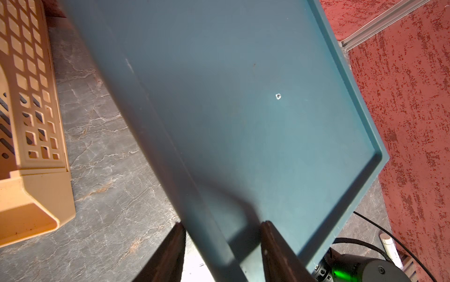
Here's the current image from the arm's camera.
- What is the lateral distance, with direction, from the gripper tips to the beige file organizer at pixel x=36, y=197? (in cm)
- Left 19.5 centimetres
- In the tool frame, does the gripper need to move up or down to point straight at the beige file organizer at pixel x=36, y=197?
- Down
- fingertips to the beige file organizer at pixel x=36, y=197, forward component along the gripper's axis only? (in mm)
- 59 millimetres
